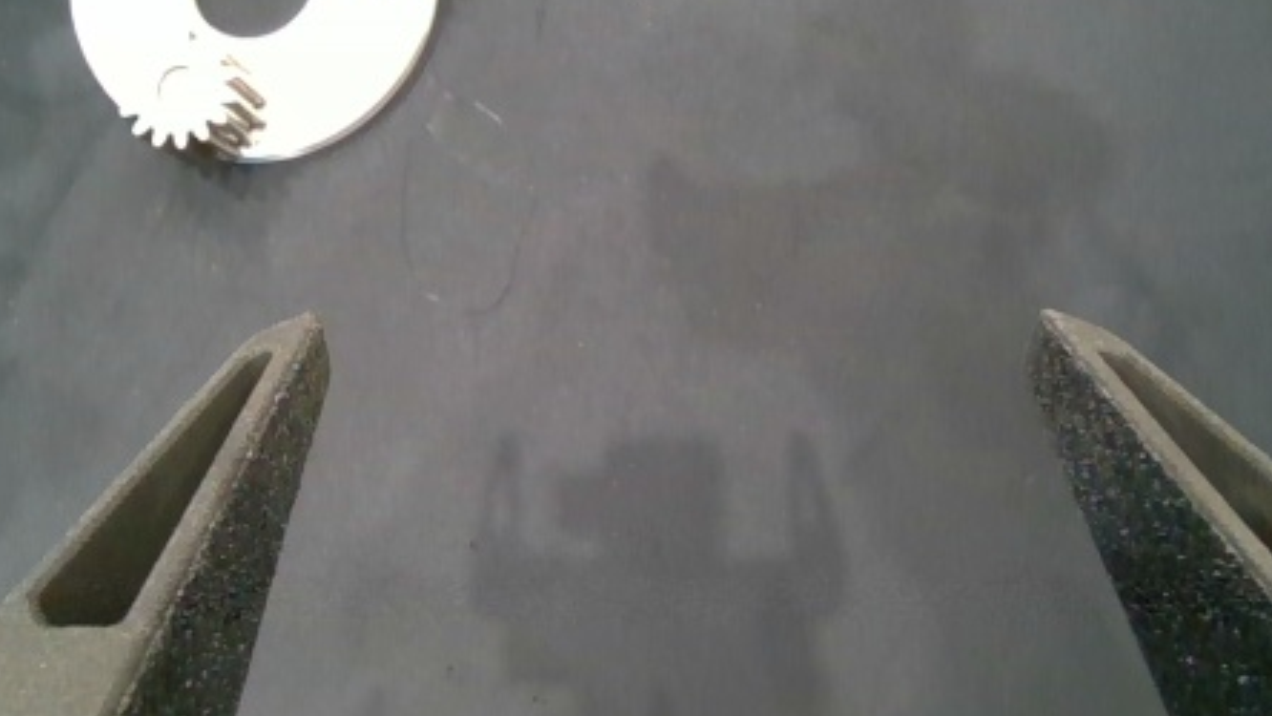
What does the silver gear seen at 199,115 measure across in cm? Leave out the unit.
3.8
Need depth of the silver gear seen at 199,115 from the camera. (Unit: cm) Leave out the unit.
31.8
